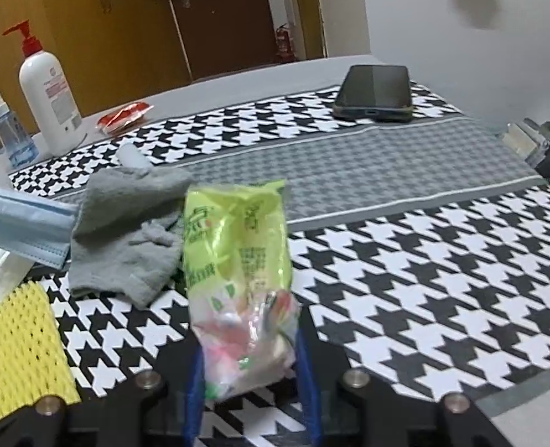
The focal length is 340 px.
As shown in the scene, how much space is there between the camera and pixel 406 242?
17.4 cm

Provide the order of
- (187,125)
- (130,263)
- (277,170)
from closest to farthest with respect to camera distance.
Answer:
(130,263) < (277,170) < (187,125)

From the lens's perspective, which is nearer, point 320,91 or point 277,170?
point 277,170

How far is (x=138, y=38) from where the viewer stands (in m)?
2.108

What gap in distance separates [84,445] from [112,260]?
144mm

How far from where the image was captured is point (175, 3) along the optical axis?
3.066 metres

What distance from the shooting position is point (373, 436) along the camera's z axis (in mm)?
59

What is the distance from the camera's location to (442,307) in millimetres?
139

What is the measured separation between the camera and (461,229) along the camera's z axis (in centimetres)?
17.3

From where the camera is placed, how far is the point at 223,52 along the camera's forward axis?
3498 millimetres

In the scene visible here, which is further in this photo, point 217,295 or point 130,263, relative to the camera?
point 130,263

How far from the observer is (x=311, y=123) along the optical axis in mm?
309

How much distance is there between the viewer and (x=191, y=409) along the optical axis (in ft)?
0.238

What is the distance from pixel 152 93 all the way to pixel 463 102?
2.094m

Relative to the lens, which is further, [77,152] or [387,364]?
[77,152]

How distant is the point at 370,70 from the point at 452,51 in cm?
112.8

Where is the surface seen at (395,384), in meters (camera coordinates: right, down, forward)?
(0.048, 0.062, 0.116)

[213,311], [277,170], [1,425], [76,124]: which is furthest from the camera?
[76,124]

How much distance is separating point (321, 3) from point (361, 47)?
670 millimetres

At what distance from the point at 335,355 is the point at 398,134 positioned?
0.227 metres

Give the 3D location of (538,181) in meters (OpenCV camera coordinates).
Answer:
(0.195, -0.031, 0.192)

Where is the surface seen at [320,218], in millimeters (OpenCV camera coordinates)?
(27, -3, 200)

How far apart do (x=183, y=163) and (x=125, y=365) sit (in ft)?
0.635
